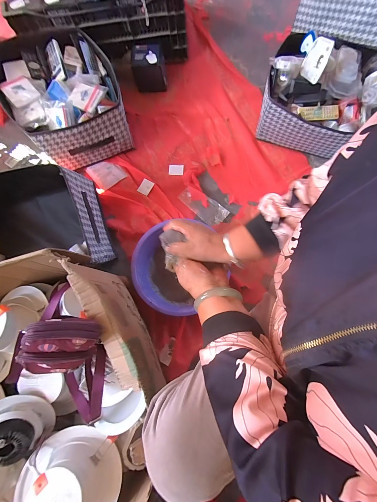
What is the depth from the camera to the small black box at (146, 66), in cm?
94.0
